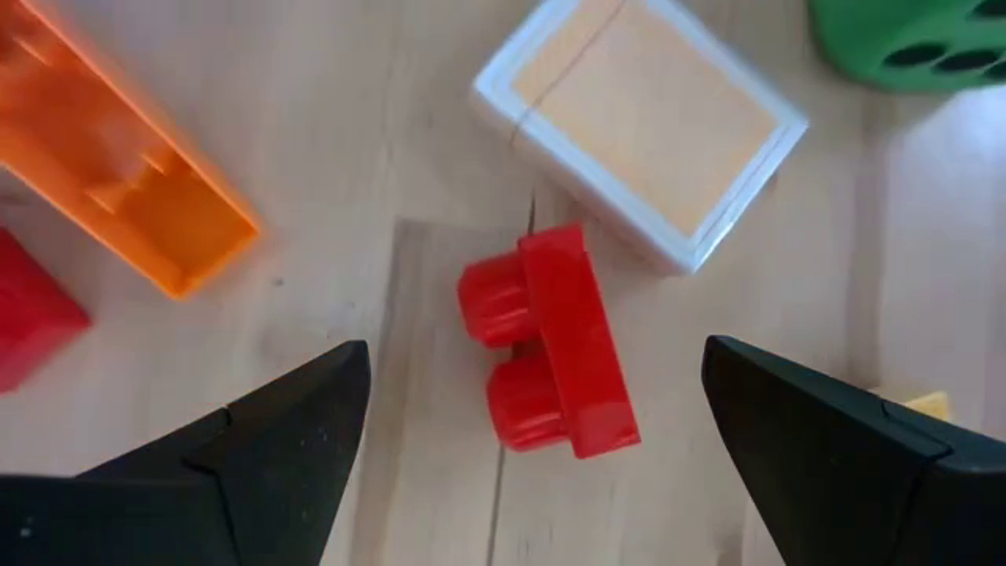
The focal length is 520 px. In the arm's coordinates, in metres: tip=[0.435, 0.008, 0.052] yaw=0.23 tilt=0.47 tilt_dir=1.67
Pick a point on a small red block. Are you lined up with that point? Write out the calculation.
Small red block: at (547, 362)
Spot straight below the gripper: (528, 358)
Error right in the image ≈ 0.006 m
Error up in the image ≈ -0.001 m
Image right, in the arm's axes = (cos(yaw), sin(yaw)) = (cos(0.23), sin(0.23)) = (0.974, 0.228)
Image up, in the arm's axes = (-sin(yaw), cos(yaw)) = (-0.228, 0.974)
Move = error right * image right + error up * image up = 0.006 * (0.974, 0.228) + (-0.001) * (-0.228, 0.974) = (0.006, 0.000) m
Goal = tip + move = (0.435, 0.008) + (0.006, 0.000) = (0.441, 0.008) m
Distance to move = sqrt(0.006^2 + 0.000^2) = 0.006 m
Lined up (within 0.02 m)? 0.006 < 0.02, so yes
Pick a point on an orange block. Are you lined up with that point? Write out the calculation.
Orange block: at (128, 150)
Spot straight below the gripper: (528, 358)
Error right in the image ≈ -0.106 m
Error up in the image ≈ 0.055 m
Image right, in the arm's axes = (cos(yaw), sin(yaw)) = (cos(0.23), sin(0.23)) = (0.974, 0.228)
Image up, in the arm's axes = (-sin(yaw), cos(yaw)) = (-0.228, 0.974)
Move = error right * image right + error up * image up = -0.106 * (0.974, 0.228) + 0.055 * (-0.228, 0.974) = (-0.116, 0.029) m
Goal = tip + move = (0.435, 0.008) + (-0.116, 0.029) = (0.319, 0.037) m
Distance to move = sqrt((-0.116)^2 + 0.029^2) = 0.120 m
Lined up (within 0.02 m)? 0.120 >= 0.02, so no
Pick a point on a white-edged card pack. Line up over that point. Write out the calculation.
White-edged card pack: at (643, 128)
Spot straight below the gripper: (528, 358)
Error right in the image ≈ 0.037 m
Error up in the image ≈ 0.070 m
Image right, in the arm's axes = (cos(yaw), sin(yaw)) = (cos(0.23), sin(0.23)) = (0.974, 0.228)
Image up, in the arm's axes = (-sin(yaw), cos(yaw)) = (-0.228, 0.974)
Move = error right * image right + error up * image up = 0.037 * (0.974, 0.228) + 0.070 * (-0.228, 0.974) = (0.020, 0.077) m
Goal = tip + move = (0.435, 0.008) + (0.020, 0.077) = (0.455, 0.085) m
Distance to move = sqrt(0.020^2 + 0.077^2) = 0.080 m
Lined up already (within 0.02 m)? 0.080 >= 0.02, so no
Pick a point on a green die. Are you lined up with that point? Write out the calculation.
Green die: at (910, 38)
Spot straight below the gripper: (528, 358)
Error right in the image ≈ 0.117 m
Error up in the image ≈ 0.096 m
Image right, in the arm's axes = (cos(yaw), sin(yaw)) = (cos(0.23), sin(0.23)) = (0.974, 0.228)
Image up, in the arm's axes = (-sin(yaw), cos(yaw)) = (-0.228, 0.974)
Move = error right * image right + error up * image up = 0.117 * (0.974, 0.228) + 0.096 * (-0.228, 0.974) = (0.092, 0.120) m
Goal = tip + move = (0.435, 0.008) + (0.092, 0.120) = (0.527, 0.128) m
Distance to move = sqrt(0.092^2 + 0.120^2) = 0.151 m
Lined up (within 0.02 m)? 0.151 >= 0.02, so no
